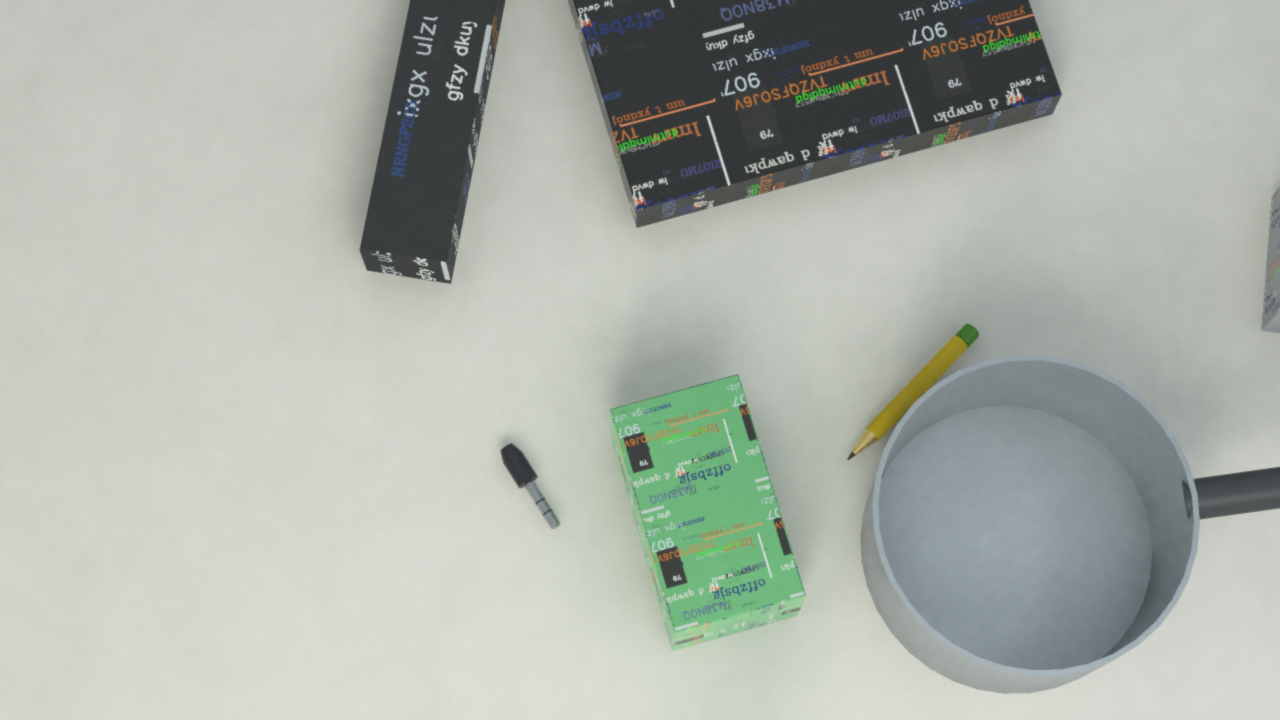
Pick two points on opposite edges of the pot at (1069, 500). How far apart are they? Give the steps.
True span ≈ 18.1 cm
Edge pixels: (969, 686), (1130, 389)
Span in the image = √((1130 - 969)² + (686 - 389)²) = 338 px
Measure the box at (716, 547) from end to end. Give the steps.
True span ≈ 13.4 cm
Edge pixels: (672, 392), (741, 631)
Span in the image = √((741 - 672)² + (631 - 392)²) = 249 px
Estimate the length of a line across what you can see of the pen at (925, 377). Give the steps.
True span ≈ 10.5 cm
Edge pixels: (847, 459), (974, 327)
Span in the image = √((974 - 847)² + (459 - 327)²) = 183 px
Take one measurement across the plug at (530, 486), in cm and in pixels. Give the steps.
True span ≈ 5.4 cm
Edge pixels: (505, 446), (556, 527)
Span in the image = √((556 - 505)² + (527 - 446)²) = 96 px
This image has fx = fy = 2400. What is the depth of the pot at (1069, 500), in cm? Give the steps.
Distance = focal length · true span / span in the image = 2400 · 18.1 / 338 = 128.5 cm
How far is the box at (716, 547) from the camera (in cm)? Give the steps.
Distance = focal length · true span / span in the image = 2400 · 13.4 / 249 = 129.2 cm
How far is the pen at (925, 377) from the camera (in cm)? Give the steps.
Distance = focal length · true span / span in the image = 2400 · 10.5 / 183 = 137.7 cm
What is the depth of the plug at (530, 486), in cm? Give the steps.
Distance = focal length · true span / span in the image = 2400 · 5.4 / 96 = 135.0 cm
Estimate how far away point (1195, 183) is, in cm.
139.2
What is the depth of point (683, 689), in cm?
131.5
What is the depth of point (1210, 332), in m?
1.369
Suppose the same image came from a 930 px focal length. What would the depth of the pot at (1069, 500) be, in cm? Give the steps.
Distance = focal length · true span / span in the image = 930 · 18.1 / 338 = 49.8 cm
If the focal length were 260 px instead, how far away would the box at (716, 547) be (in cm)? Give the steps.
Distance = focal length · true span / span in the image = 260 · 13.4 / 249 = 14.0 cm
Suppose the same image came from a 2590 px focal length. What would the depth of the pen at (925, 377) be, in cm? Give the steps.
Distance = focal length · true span / span in the image = 2590 · 10.5 / 183 = 148.6 cm
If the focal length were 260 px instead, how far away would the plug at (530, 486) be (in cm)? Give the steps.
Distance = focal length · true span / span in the image = 260 · 5.4 / 96 = 14.6 cm
